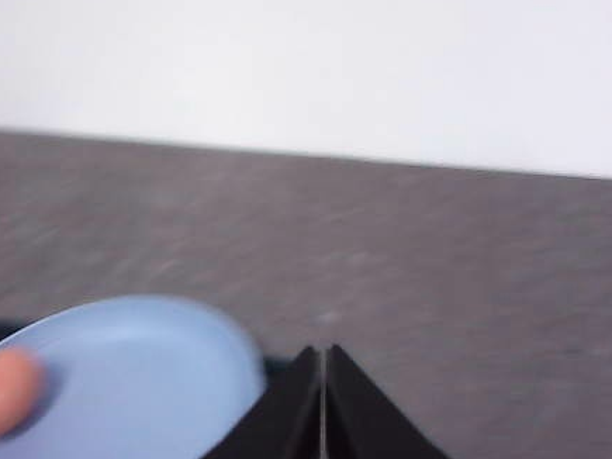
- Please report the distance between the lens and the spot at pixel (500, 166).
(1) 0.739 m (2) 0.468 m
- (1) 0.739 m
- which is nearer, the spot at pixel (232, 249) or the spot at pixel (336, 320)
(1) the spot at pixel (232, 249) (2) the spot at pixel (336, 320)
- (2) the spot at pixel (336, 320)
- What's the depth of the spot at pixel (495, 330) in this frame?
(1) 0.511 m (2) 0.305 m (3) 0.855 m (4) 1.431 m
- (1) 0.511 m
- depth from camera for the spot at pixel (424, 411)
(1) 0.440 m (2) 0.831 m
- (1) 0.440 m
- Depth check: is the spot at pixel (359, 438) in front of the spot at pixel (488, 332) from the camera's point of view?
(1) Yes (2) No
- (1) Yes
- Please give distance of the spot at pixel (495, 330) from the spot at pixel (336, 320).
(1) 0.088 m (2) 0.128 m
- (2) 0.128 m
- Measure the spot at pixel (359, 438) to the spot at pixel (232, 249), straight line.
(1) 0.368 m (2) 0.261 m (3) 0.520 m
- (3) 0.520 m
